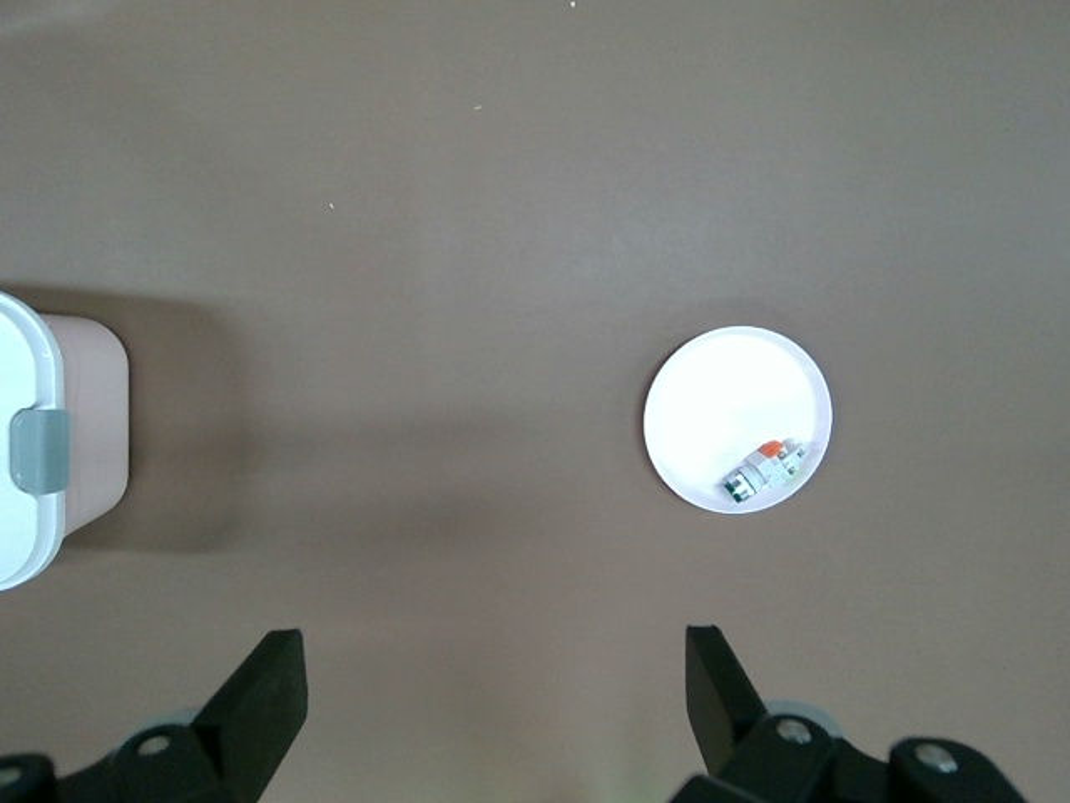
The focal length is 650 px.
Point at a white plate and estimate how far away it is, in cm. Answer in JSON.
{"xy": [738, 388], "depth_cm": 63.8}
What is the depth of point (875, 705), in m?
0.685
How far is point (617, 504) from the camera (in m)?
0.654
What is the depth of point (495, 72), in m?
0.603
